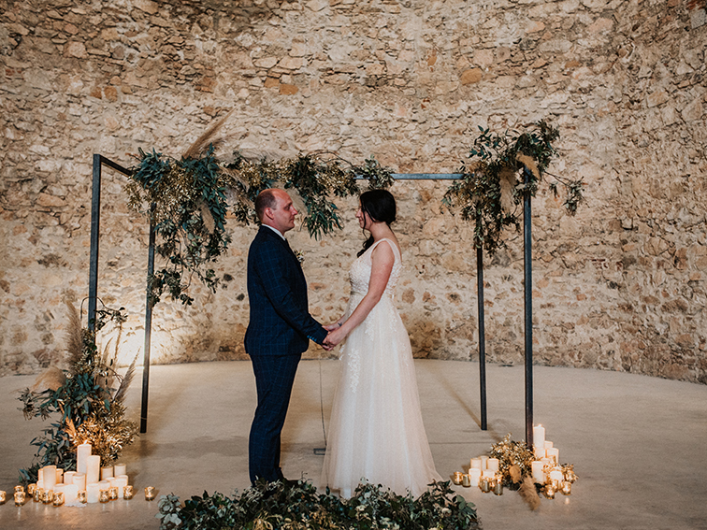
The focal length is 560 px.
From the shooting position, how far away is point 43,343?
23.0 feet

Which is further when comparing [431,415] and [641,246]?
[641,246]

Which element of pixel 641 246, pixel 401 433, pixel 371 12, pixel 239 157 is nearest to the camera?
pixel 401 433

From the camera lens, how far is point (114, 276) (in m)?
7.54

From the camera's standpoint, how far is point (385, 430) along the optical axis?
2.94 meters

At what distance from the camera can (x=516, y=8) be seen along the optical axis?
7848mm

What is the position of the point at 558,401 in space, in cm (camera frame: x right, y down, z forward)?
(201, 134, 544)

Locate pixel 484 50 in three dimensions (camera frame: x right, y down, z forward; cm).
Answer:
(190, -309, 803)

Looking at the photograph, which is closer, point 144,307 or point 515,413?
point 515,413

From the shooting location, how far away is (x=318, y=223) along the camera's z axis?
385 cm

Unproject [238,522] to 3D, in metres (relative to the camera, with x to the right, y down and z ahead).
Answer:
(-0.51, 1.14, 2.48)

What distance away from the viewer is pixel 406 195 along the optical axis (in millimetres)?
8450

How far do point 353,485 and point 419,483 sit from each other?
0.35m

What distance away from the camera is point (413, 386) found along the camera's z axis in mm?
3120

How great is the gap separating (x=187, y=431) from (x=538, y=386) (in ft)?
12.6

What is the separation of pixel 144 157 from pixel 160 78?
4.89 meters

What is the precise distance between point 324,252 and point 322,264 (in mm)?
174

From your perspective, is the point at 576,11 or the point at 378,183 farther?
the point at 576,11

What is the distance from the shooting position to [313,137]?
8.37 m

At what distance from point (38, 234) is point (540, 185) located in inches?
260

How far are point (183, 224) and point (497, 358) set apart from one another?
5569 millimetres

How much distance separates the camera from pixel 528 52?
25.6ft

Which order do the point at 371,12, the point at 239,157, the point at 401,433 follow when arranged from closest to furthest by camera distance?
the point at 401,433 → the point at 239,157 → the point at 371,12
